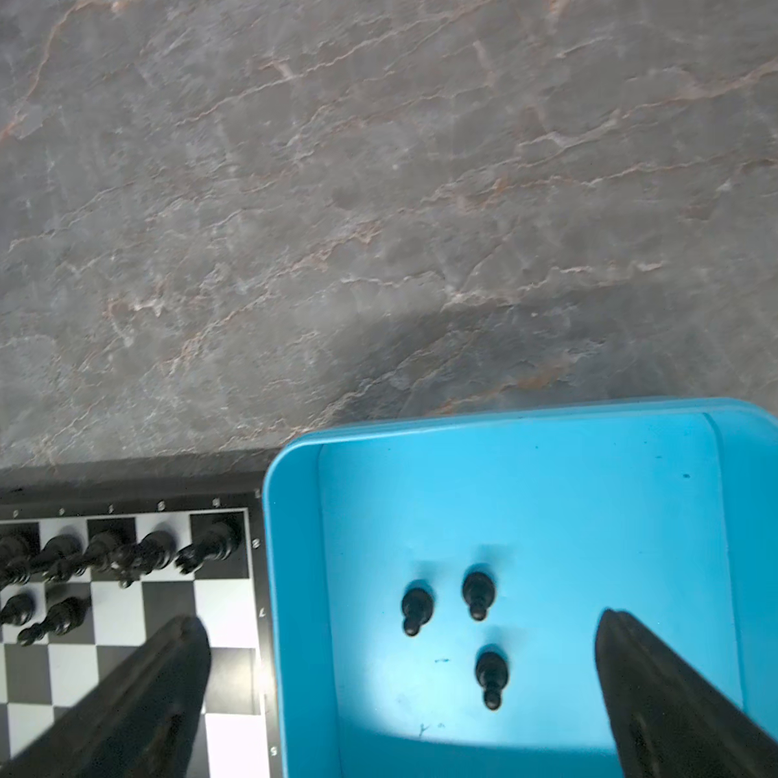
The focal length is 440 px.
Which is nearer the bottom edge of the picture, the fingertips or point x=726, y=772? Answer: Point x=726, y=772
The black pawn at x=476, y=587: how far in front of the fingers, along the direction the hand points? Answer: 7.7 cm
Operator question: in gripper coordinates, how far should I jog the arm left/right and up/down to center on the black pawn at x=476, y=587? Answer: Right by 3.7 cm, down by 7.9 cm
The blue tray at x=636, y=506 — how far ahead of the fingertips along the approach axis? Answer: 8.6 cm
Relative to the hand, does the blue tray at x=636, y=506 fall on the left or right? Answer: Right
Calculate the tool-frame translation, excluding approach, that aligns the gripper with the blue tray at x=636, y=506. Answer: Right by 10.7 cm, down by 4.3 cm
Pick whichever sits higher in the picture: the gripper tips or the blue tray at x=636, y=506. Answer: The blue tray at x=636, y=506
